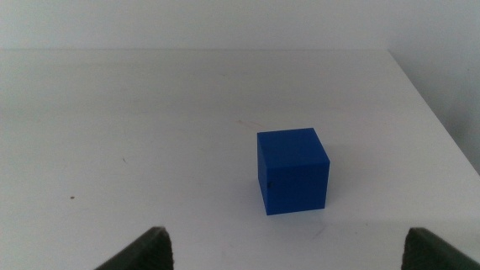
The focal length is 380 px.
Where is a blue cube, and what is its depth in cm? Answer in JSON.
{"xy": [294, 161], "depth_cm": 29.0}
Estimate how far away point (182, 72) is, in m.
0.556
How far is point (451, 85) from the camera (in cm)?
65.5
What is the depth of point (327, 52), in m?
0.617
